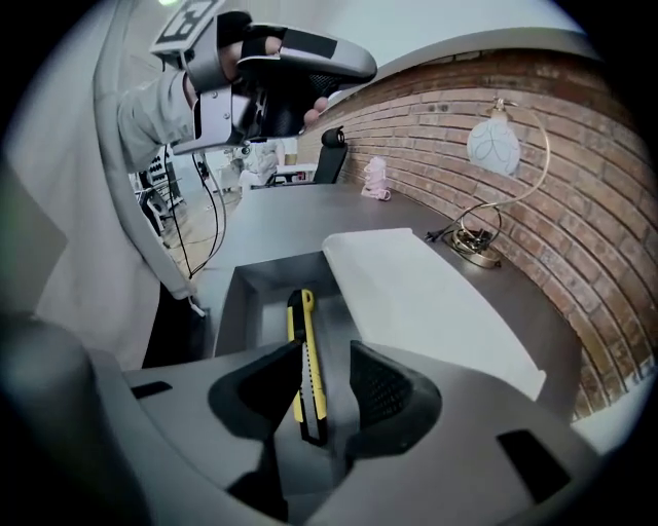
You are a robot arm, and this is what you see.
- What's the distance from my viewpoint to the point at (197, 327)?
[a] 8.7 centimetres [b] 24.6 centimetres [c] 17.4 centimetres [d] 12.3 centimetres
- [c]
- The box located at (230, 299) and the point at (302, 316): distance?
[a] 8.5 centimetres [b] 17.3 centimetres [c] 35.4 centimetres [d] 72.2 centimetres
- [a]
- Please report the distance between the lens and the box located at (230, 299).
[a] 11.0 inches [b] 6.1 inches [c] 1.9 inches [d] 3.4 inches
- [b]
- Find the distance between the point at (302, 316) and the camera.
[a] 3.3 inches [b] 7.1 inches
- [b]
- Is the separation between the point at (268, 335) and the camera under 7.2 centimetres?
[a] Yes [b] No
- [b]
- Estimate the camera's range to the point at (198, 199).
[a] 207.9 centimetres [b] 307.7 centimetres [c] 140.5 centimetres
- [b]
